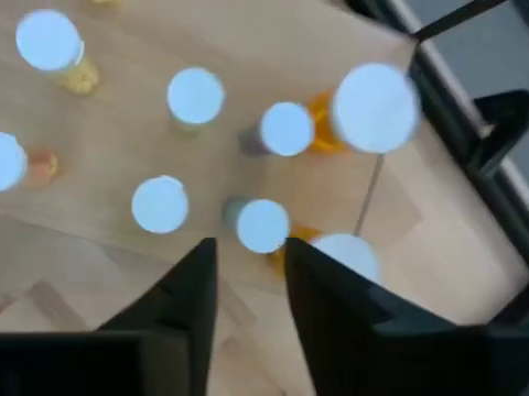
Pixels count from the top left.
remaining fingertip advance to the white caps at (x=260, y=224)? 62mm.
